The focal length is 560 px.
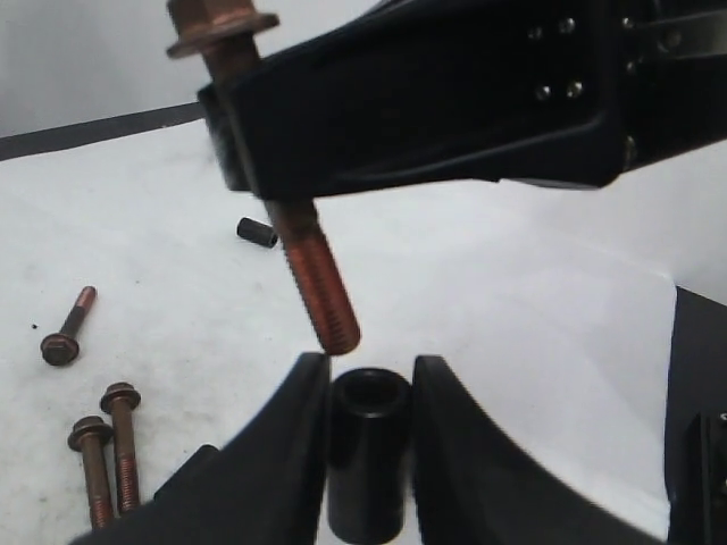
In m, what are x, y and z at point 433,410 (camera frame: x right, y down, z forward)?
(0.011, 0.027, 0.093)

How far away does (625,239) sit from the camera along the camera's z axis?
2.054 ft

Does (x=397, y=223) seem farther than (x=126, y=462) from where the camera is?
Yes

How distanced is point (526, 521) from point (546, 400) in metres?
0.35

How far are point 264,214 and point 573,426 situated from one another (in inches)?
12.85

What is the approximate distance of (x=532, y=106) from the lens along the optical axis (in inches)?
4.08

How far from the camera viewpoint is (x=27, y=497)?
255 mm

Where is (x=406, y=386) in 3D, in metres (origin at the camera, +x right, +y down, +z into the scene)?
(0.008, 0.028, 0.112)

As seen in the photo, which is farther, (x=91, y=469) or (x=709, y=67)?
(x=91, y=469)

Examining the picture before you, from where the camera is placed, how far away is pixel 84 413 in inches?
11.84

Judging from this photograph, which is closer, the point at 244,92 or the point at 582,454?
the point at 244,92

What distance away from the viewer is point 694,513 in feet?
1.07

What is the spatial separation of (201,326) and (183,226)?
13.8cm

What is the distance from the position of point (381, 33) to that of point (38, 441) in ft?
0.93

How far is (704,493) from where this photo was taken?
0.34 metres

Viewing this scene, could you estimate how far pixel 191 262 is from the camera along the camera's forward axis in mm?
443

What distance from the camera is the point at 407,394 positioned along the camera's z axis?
11.0 cm

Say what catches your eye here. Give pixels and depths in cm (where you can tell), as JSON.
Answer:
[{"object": "copper bolt", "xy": [319, 287]}, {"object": "upright black sleeve", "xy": [369, 455], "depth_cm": 10.6}]
